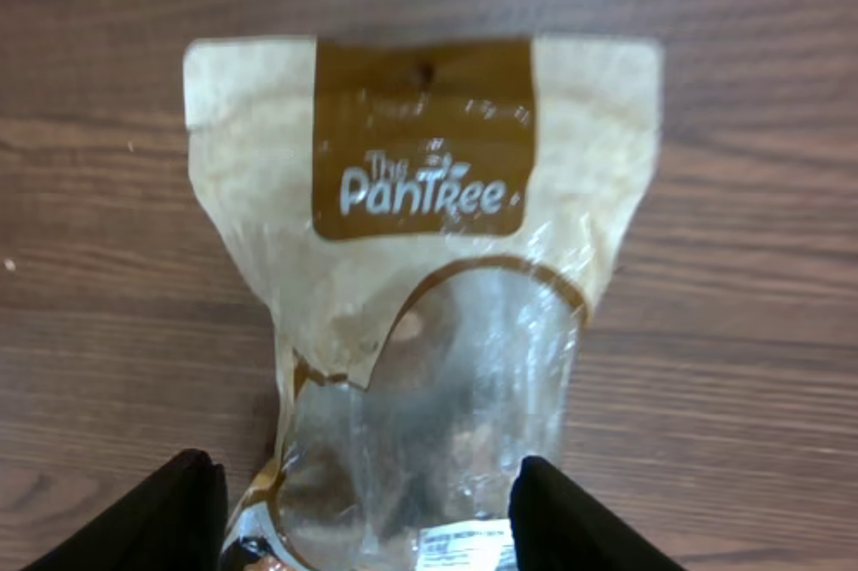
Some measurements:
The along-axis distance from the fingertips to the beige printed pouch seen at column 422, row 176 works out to 10.0 centimetres.
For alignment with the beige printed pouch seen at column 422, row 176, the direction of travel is right.
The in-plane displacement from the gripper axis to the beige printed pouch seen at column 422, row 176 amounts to 1.8 centimetres to the right and 2.6 centimetres up.
